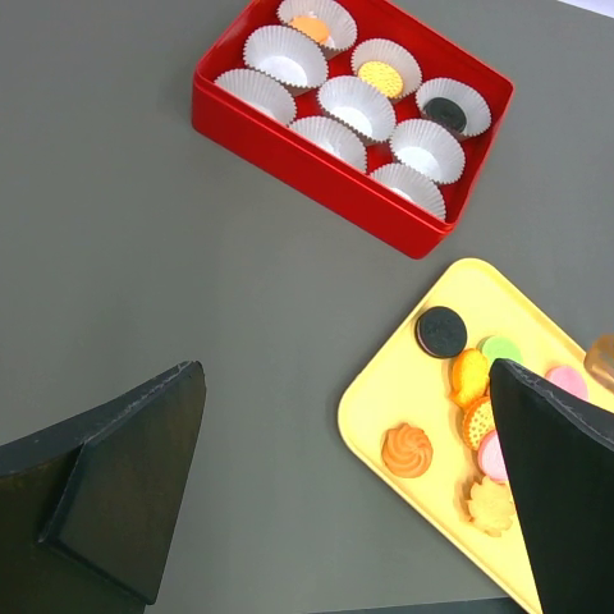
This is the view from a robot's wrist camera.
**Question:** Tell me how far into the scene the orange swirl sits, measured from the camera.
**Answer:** From where the picture was taken, the orange swirl is about 38.6 cm away.

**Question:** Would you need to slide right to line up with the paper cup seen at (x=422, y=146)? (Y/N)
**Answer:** Y.

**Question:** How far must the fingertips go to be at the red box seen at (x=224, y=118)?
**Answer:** Straight-line range from the fingertips to the red box seen at (x=224, y=118): 32.8 cm.

